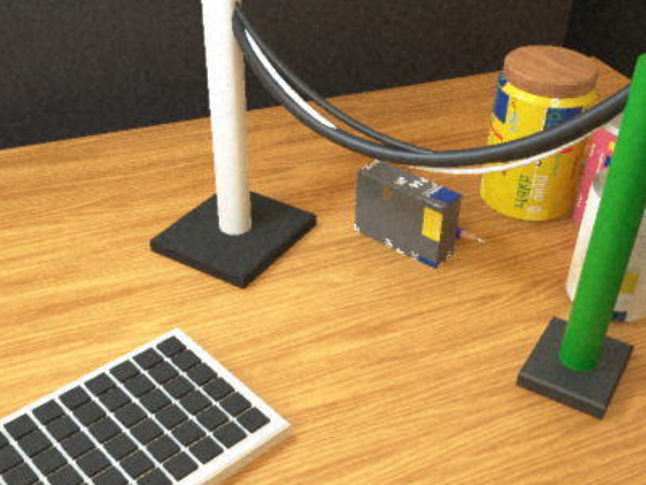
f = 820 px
* **point-to-point distance pixel (438, 194)–pixel (179, 237) (centimeters):** 22.4
* **pixel (424, 340) depth (from camera) (centimeters):** 62.9
* **pixel (236, 432) z distance from camera (centimeters):** 53.0
* **pixel (179, 237) range from camera (centimeters):** 70.9
* **estimated 3D distance, pixel (215, 81) to pixel (236, 432) (centimeters):** 26.8
